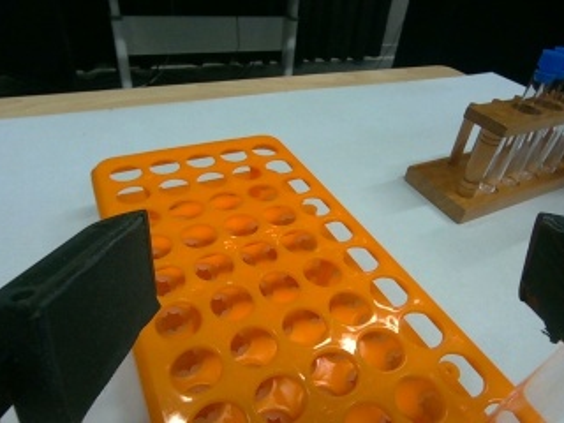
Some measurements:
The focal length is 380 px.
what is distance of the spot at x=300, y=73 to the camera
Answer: about 233.6 centimeters
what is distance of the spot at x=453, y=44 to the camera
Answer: about 130.2 centimeters
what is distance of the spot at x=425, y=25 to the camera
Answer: about 141.1 centimeters
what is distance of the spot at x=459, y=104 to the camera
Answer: about 50.3 centimeters
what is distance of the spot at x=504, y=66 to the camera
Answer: about 113.9 centimeters
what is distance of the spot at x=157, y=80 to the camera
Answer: about 199.4 centimeters
